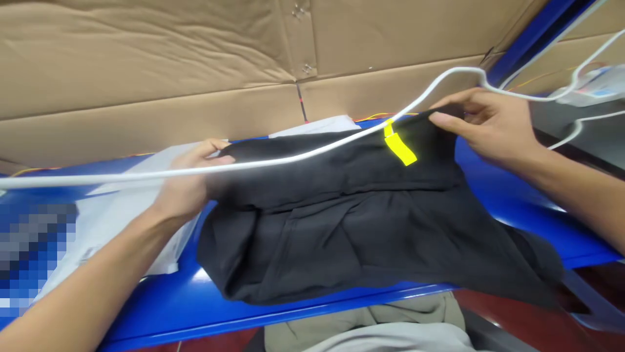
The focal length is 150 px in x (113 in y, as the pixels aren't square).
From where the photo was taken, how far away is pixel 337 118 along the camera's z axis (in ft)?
1.116

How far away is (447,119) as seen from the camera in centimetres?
18.6

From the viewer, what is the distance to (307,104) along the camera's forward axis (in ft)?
1.069

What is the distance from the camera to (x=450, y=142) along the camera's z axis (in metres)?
0.217

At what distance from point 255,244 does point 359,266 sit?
0.366ft

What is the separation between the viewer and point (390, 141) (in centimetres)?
13.0

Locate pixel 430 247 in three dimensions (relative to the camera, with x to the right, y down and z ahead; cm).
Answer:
(11.7, 10.0, 16.3)

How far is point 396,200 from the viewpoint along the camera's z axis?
20.4cm

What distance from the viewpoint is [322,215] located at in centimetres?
18.9

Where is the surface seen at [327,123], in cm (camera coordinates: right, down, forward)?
(1.6, -15.2, 33.5)

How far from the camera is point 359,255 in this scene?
0.156 m

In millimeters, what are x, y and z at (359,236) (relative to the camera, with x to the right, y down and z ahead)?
(44, 90, 171)

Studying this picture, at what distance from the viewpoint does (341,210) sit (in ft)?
0.634
